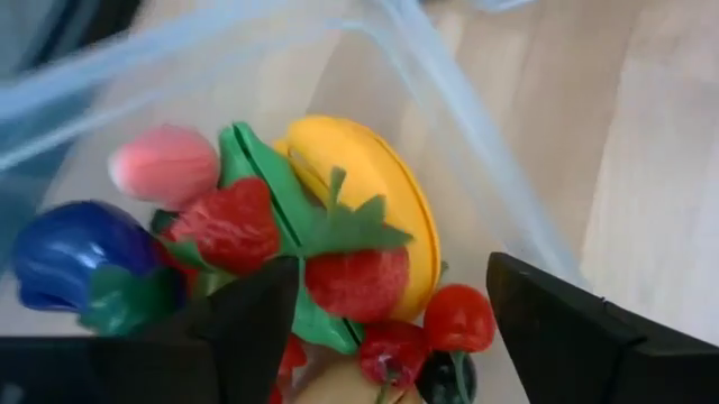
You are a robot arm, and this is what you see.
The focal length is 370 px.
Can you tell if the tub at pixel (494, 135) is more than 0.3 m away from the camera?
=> Nope
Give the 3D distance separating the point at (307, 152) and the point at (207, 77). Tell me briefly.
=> Around 0.078 m, point to point.
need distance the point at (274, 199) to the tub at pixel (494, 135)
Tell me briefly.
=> It's about 0.107 m.
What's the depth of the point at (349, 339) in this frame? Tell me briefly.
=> It's 0.120 m away.
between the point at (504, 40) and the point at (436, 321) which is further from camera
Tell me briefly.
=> Farther: the point at (504, 40)
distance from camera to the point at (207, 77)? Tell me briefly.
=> It's roughly 0.171 m from the lens.
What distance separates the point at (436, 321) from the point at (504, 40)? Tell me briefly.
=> Just about 0.141 m.
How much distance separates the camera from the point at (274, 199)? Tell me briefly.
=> Depth: 0.124 m.
